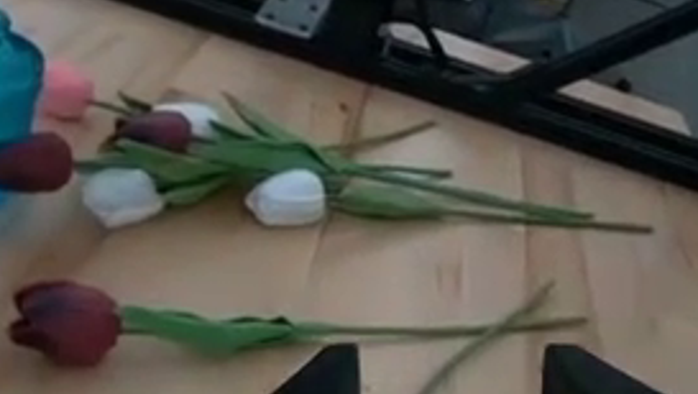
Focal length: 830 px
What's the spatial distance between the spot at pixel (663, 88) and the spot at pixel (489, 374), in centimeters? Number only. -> 314
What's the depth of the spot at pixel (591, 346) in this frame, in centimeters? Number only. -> 51
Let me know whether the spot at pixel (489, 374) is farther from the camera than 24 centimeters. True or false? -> True
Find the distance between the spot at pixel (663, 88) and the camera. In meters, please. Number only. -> 3.31
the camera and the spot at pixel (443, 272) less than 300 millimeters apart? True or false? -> False
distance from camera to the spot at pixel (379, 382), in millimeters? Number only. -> 432
